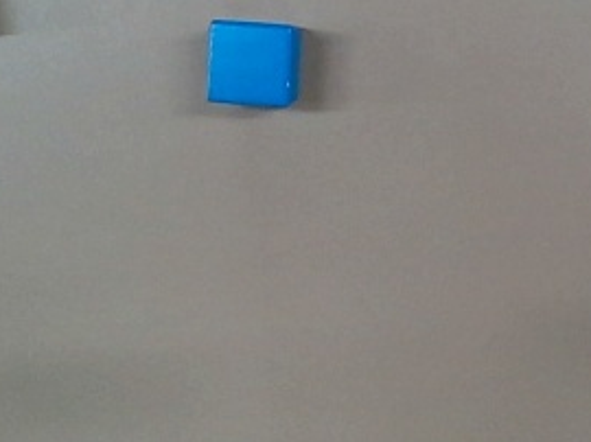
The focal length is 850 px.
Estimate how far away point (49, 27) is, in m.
0.558
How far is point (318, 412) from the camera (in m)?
0.591
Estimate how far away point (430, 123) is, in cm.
55.6
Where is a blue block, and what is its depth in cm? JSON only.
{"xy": [255, 55], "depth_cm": 50.3}
